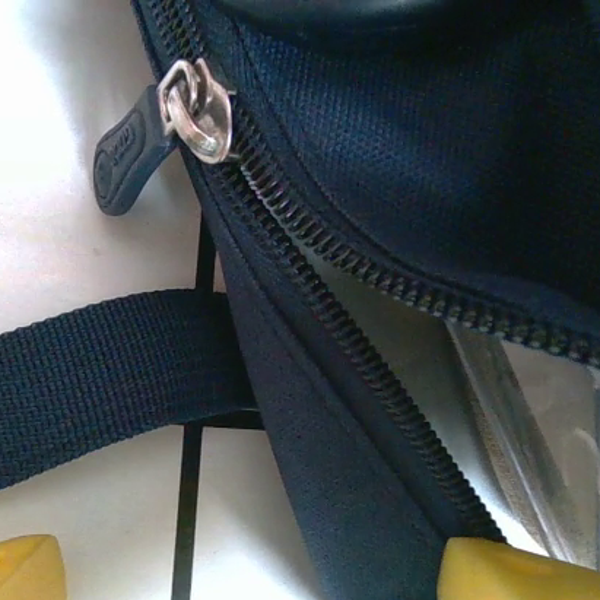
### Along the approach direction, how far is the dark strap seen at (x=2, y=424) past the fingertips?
about 1.3 centimetres

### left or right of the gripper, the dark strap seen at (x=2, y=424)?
left

